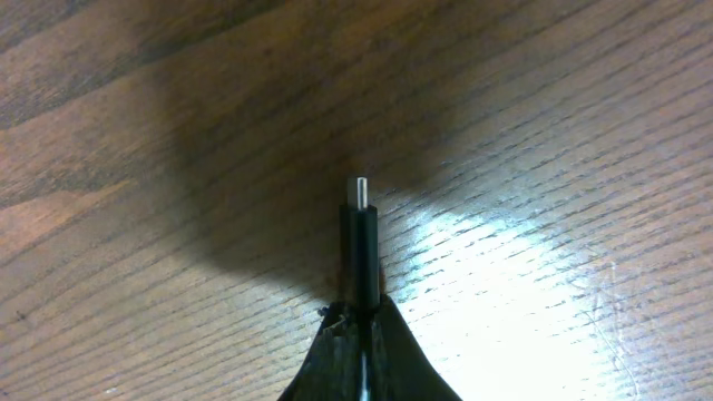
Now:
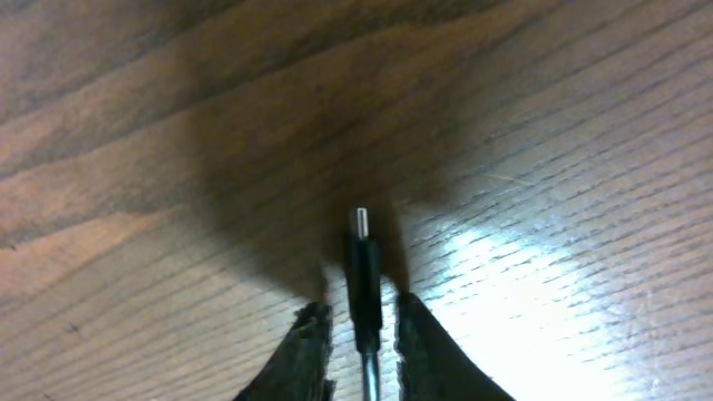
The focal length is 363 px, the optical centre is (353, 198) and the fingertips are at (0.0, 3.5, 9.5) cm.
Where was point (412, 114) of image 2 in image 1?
[368, 78]
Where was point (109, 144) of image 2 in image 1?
[43, 114]
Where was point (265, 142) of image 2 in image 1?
[214, 110]
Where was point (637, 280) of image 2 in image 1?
[602, 251]
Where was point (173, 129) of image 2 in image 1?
[113, 98]
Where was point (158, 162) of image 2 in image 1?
[99, 133]
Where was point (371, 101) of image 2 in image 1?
[324, 65]
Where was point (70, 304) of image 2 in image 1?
[15, 291]
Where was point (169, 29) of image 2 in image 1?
out of view
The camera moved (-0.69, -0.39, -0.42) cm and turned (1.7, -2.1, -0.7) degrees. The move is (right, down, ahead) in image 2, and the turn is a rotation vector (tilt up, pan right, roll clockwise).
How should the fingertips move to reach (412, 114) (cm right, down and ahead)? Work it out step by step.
In image 1: (368, 78)
Lens distortion: small
With the camera's turn undone = (368, 78) rotated by (-1.7, 2.1, 0.7) degrees = (383, 90)
Parallax in x = 383 - 412 = -29 px
Pixels from centre = 383 - 353 = 30 px
Depth = (focal length · move right - pixels from centre · move ahead) / parallax = (363 · (-0.69) - 30 · (-0.42)) / (-29) = (-250.47 - (-12.6)) / (-29) = -237.87 / (-29) = 8.2 cm
Right of the camera = (x - centre x) · depth / focal length = (412 - 353) · 8.2 / 363 = 1.3 cm
Down from the camera = (y - centre y) · depth / focal length = (114 - 198) · 8.2 / 363 = -1.9 cm
Offset = (right, down, depth) - fingertips = (1.3, -1.9, 8.2) - (0.0, 3.5, 9.5) = (1.3, -5.4, -1.3) cm
Between the fingers? no
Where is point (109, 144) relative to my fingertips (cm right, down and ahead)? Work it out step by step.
In image 1: (43, 114)
Lens distortion: small
With the camera's turn undone = (43, 114) rotated by (-1.7, 2.1, 0.7) degrees = (68, 124)
Parallax in x = 68 - 109 = -41 px
Pixels from centre = 68 - 353 = -285 px
Depth = (focal length · move right - pixels from centre · move ahead) / parallax = (363 · (-0.69) - (-285) · (-0.42)) / (-41) = (-250.47 - 119.7) / (-41) = -370.17 / (-41) = 9.0 cm
Right of the camera = (x - centre x) · depth / focal length = (109 - 353) · 9.0 / 363 = -6.0 cm
Down from the camera = (y - centre y) · depth / focal length = (144 - 198) · 9.0 / 363 = -1.3 cm
Offset = (right, down, depth) - fingertips = (-6.0, -1.3, 9.0) - (0.0, 3.5, 9.5) = (-6.0, -4.8, -0.5) cm
Between the fingers? no
